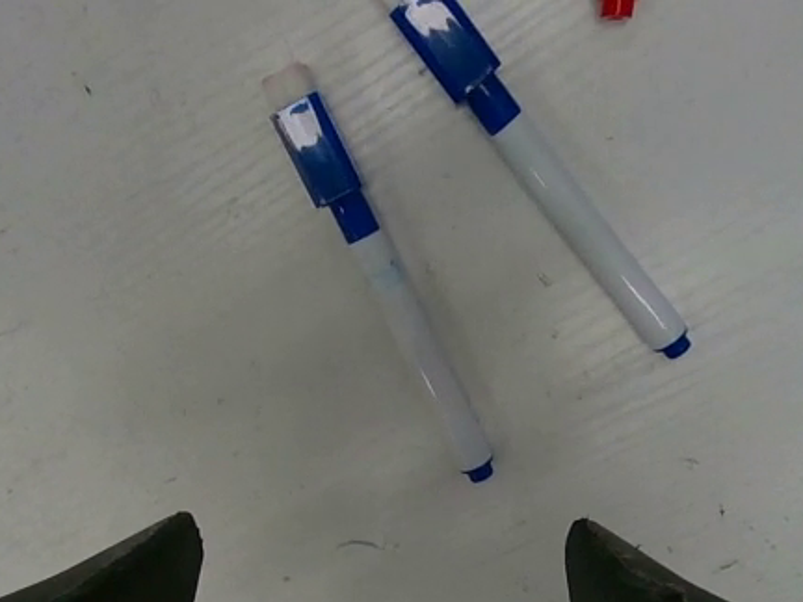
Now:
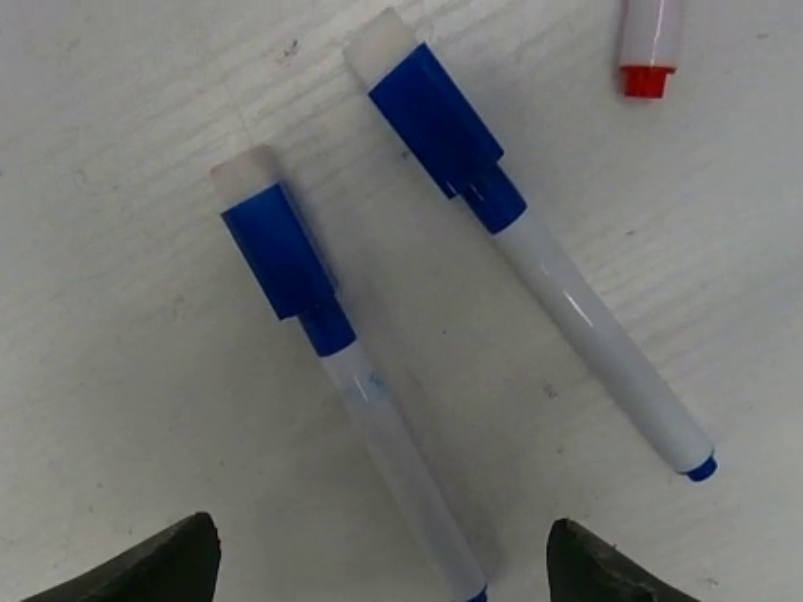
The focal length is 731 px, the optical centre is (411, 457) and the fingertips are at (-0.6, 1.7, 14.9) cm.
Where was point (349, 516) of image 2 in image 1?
[371, 393]
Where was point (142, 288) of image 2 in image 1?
[202, 190]
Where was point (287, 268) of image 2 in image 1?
[323, 164]
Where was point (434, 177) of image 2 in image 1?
[445, 88]
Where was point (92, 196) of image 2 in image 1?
[163, 111]
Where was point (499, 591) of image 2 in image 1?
[502, 466]
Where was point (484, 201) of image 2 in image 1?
[485, 107]
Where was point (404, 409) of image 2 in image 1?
[419, 294]
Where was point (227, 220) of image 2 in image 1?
[275, 121]
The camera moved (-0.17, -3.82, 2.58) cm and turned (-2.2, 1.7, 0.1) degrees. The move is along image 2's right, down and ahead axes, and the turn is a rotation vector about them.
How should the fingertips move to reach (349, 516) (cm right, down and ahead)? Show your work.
In image 1: (371, 393)
Lens distortion: small
With the camera's turn undone = (371, 393) rotated by (2.2, -1.7, -0.1) degrees = (349, 365)
Parallax in y = 365 - 516 = -151 px
Pixels from centre = 365 - 457 = -92 px
Depth = (focal length * move down - pixels from centre * move ahead) / parallax = (731 * (-3.82) - (-92) * 2.58) / (-151) = (-2792.42 - (-237.36)) / (-151) = -2555.06 / (-151) = 16.9 cm
Right of the camera = (x - centre x) * depth / focal length = (349 - 411) * 16.9 / 731 = -1.4 cm
Down from the camera = (y - centre y) * depth / focal length = (516 - 457) * 16.9 / 731 = 1.4 cm
From the fingertips = (right, down, depth) - fingertips = (-1.4, 1.4, 16.9) - (-0.6, 1.7, 14.9) = (-0.8, -0.3, 2.0) cm
Between the fingers? maybe
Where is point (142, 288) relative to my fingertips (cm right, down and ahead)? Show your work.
In image 1: (202, 190)
Lens distortion: small
With the camera's turn undone = (202, 190) rotated by (2.2, -1.7, -0.1) degrees = (174, 156)
Parallax in y = 156 - 288 = -132 px
Pixels from centre = 156 - 457 = -301 px
Depth = (focal length * move down - pixels from centre * move ahead) / parallax = (731 * (-3.82) - (-301) * 2.58) / (-132) = (-2792.42 - (-776.58)) / (-132) = -2015.84 / (-132) = 15.3 cm
Right of the camera = (x - centre x) * depth / focal length = (142 - 411) * 15.3 / 731 = -5.6 cm
Down from the camera = (y - centre y) * depth / focal length = (288 - 457) * 15.3 / 731 = -3.5 cm
From the fingertips = (right, down, depth) - fingertips = (-5.6, -3.5, 15.3) - (-0.6, 1.7, 14.9) = (-5.0, -5.2, 0.4) cm
Between the fingers? no
